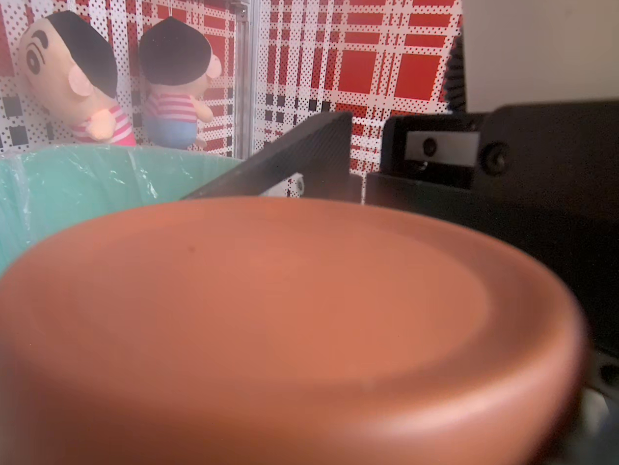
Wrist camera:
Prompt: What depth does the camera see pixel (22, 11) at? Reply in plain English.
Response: Roughly 36.4 cm from the viewpoint.

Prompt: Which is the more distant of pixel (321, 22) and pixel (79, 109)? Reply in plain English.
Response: Pixel (321, 22) lies farther out.

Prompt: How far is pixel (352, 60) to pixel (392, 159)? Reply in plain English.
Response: Best guess: 64.2 cm.

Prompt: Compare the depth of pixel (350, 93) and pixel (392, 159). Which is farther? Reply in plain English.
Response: Pixel (350, 93) is farther.

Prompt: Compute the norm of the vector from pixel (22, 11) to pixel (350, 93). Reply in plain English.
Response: ~55.0 cm

